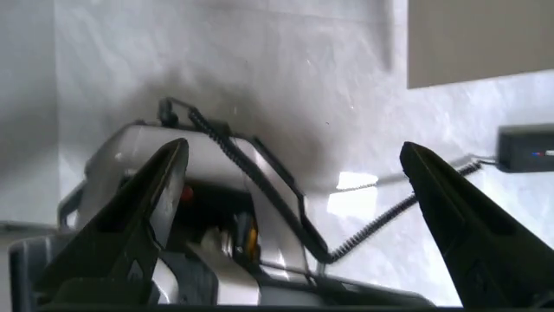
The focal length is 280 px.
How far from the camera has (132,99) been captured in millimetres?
758

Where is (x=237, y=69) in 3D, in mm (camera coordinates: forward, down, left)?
(712, -216, 95)

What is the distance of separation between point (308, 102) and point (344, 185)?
237 millimetres

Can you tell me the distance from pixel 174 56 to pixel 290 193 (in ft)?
1.562

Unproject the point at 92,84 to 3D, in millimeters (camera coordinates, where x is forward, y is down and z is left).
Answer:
(759, -192, 496)

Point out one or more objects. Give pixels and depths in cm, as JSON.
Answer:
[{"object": "blue light", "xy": [534, 153], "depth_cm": 63.2}]

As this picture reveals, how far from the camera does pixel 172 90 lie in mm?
739

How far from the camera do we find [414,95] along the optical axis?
0.684 meters

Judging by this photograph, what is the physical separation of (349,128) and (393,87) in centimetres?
14.2

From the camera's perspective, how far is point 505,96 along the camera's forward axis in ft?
2.182

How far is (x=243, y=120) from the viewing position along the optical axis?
730mm

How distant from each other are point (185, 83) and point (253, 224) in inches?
16.56

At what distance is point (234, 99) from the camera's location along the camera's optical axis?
725 millimetres

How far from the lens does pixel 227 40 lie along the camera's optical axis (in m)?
0.705

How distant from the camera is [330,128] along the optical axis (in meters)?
0.716
